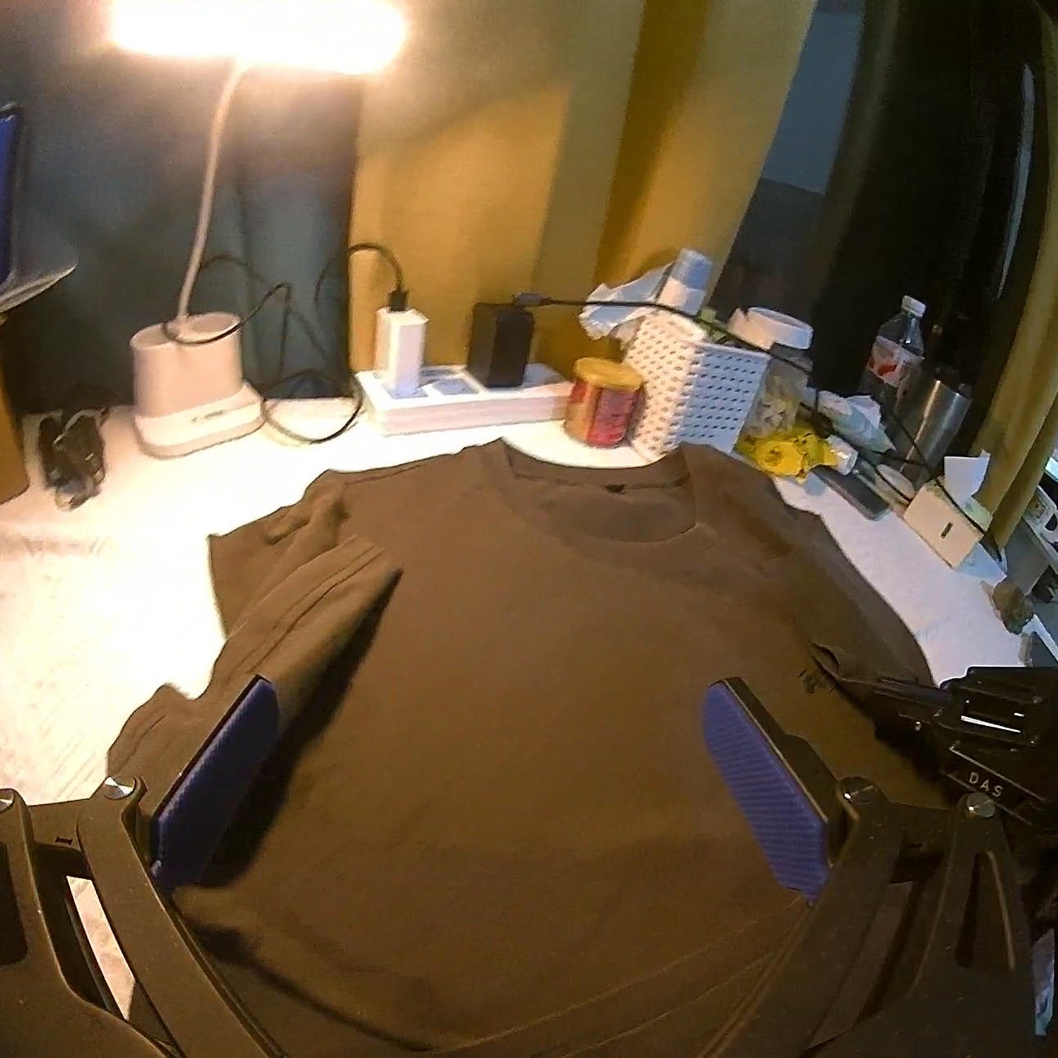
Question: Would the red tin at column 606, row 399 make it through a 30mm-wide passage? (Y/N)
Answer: N

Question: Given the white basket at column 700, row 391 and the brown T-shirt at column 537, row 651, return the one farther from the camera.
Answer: the white basket

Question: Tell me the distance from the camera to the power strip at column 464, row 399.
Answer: 376mm

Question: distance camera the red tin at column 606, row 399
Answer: 382mm

